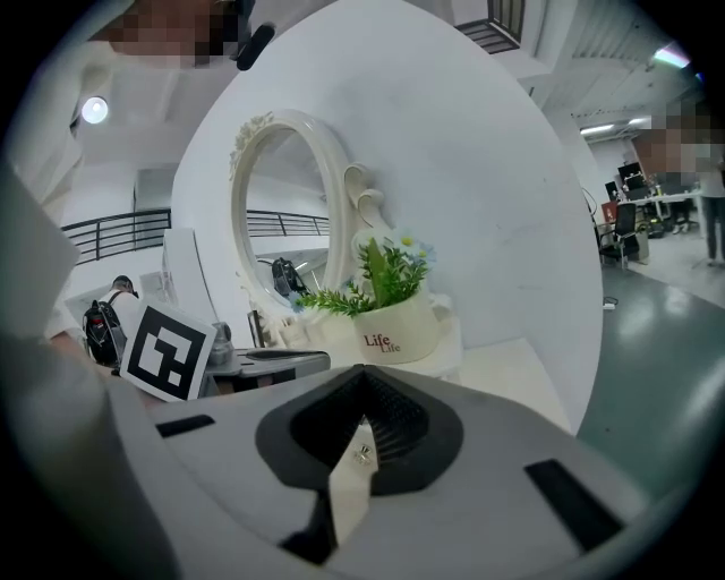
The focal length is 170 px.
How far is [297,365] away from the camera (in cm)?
14.7

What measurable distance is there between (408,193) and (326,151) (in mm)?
194

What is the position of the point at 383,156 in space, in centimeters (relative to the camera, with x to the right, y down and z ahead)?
(3.5, -25.6, 29.5)

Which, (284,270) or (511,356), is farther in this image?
(284,270)

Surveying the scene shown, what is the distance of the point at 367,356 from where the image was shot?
242mm

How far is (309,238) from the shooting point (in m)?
0.437

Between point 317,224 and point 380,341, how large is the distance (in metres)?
0.330

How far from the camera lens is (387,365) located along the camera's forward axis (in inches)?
8.75

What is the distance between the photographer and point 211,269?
0.937 metres

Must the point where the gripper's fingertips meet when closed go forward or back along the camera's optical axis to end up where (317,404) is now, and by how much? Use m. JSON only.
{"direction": "back", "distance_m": 0.041}

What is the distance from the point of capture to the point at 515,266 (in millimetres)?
240

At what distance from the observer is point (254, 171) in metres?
0.505

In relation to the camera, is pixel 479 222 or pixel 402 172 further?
pixel 402 172

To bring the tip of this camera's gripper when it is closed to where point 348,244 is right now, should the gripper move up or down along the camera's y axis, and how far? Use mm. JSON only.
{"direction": "up", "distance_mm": 133}

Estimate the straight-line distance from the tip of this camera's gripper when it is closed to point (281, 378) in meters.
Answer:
0.078

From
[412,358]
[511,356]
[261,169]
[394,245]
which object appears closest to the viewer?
[394,245]

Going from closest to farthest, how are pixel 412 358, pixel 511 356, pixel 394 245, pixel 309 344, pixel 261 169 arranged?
pixel 394 245, pixel 412 358, pixel 511 356, pixel 309 344, pixel 261 169

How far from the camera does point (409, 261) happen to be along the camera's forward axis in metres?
0.195

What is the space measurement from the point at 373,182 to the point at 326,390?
0.351m

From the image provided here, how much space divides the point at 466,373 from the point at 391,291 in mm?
211

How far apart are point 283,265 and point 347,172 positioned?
14.04 inches

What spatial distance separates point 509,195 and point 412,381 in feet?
1.070

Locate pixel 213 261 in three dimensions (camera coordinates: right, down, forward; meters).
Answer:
(-0.969, -0.150, 0.871)

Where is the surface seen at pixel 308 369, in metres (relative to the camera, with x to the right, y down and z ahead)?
(-0.057, 0.085, 0.155)

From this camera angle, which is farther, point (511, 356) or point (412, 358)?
point (511, 356)

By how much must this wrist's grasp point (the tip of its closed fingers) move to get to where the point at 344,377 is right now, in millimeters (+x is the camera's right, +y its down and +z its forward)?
(-5, 0, -16)

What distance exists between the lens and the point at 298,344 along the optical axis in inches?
15.93
